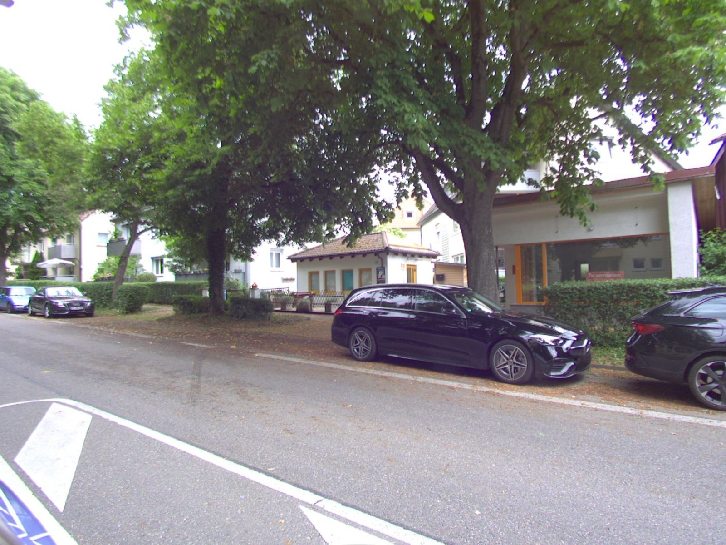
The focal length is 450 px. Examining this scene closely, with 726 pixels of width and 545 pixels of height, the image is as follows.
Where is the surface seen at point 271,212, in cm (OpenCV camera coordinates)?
(-367, -233, 1807)

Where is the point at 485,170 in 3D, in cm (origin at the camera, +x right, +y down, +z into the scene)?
(272, -221, 1006)

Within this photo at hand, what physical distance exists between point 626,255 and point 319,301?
14.0 m

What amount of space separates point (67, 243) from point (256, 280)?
96.3 feet

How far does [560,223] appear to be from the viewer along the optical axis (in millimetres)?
14041

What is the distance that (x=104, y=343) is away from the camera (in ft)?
37.2

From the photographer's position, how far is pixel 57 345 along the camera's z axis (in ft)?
35.9

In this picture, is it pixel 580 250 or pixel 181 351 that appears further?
pixel 580 250

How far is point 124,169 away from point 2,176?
83.0 feet

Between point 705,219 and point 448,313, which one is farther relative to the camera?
point 705,219

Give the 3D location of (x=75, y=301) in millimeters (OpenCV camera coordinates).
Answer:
(-12691, 1245, 19929)

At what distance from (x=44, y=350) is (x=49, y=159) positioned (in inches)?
308

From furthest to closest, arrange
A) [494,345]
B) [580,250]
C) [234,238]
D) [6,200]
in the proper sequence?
[6,200], [234,238], [580,250], [494,345]

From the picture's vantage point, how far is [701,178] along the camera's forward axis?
11.5 meters

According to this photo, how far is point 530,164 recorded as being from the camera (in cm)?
958

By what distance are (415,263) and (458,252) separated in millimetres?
7964

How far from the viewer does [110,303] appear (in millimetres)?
22297

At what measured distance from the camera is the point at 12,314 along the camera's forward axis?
2327cm

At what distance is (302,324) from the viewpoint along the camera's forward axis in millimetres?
15482

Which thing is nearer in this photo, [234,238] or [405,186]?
[405,186]

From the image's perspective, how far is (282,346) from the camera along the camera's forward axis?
10.5m

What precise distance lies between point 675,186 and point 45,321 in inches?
904

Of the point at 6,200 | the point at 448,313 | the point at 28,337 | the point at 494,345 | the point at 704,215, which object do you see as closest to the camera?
the point at 494,345
